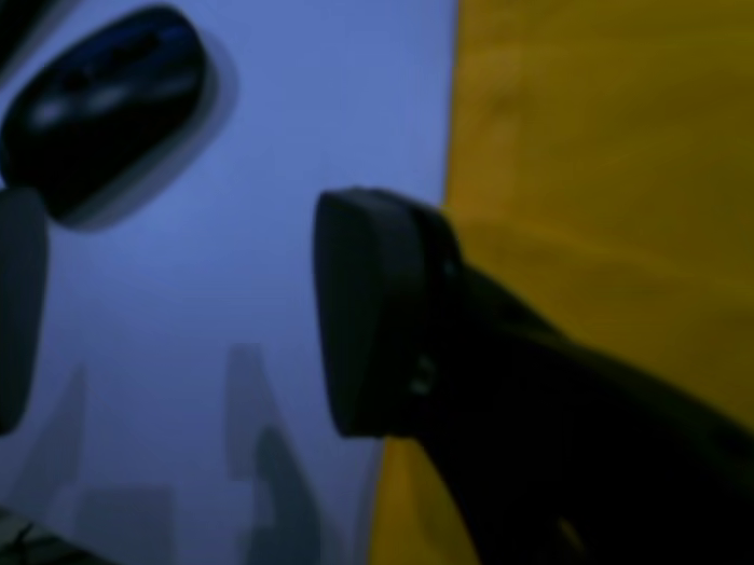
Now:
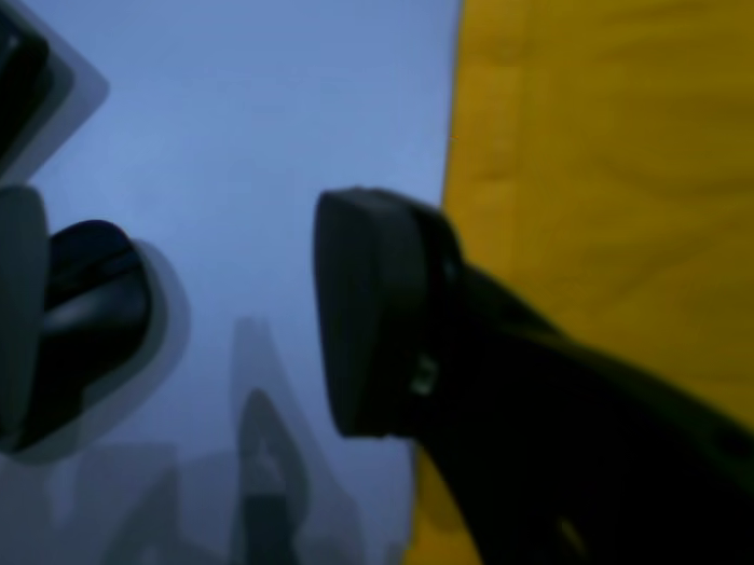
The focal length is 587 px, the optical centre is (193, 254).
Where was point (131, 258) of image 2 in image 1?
[188, 24]
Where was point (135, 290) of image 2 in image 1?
[193, 50]
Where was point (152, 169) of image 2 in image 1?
out of view
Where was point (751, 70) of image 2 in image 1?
out of view
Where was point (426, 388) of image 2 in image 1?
on the gripper
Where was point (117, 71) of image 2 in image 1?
out of view
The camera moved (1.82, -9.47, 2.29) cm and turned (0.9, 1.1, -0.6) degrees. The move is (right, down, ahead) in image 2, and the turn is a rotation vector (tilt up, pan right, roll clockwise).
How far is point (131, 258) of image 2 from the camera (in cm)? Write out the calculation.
In image 1: (188, 24)
Lens distortion: small
With the camera's turn undone = (188, 24) rotated by (-0.9, -1.1, 0.6) degrees = (179, 34)
Shift in y = 34 - 258 = -224 px
Pixels from centre = 34 - 254 = -220 px
Depth = (focal length · move down - pixels from centre · move ahead) / shift = (587 · (-9.47) - (-220) · 2.29) / (-224) = (-5558.89 - (-503.8)) / (-224) = -5055.09 / (-224) = 22.6 cm
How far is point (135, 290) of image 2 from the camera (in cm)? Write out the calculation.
In image 1: (193, 50)
Lens distortion: small
With the camera's turn undone = (193, 50) rotated by (-0.9, -1.1, 0.6) degrees = (184, 60)
Shift in y = 60 - 290 = -230 px
Pixels from centre = 60 - 254 = -194 px
Depth = (focal length · move down - pixels from centre · move ahead) / shift = (587 · (-9.47) - (-194) · 2.29) / (-230) = (-5558.89 - (-444.26)) / (-230) = -5114.63 / (-230) = 22.2 cm
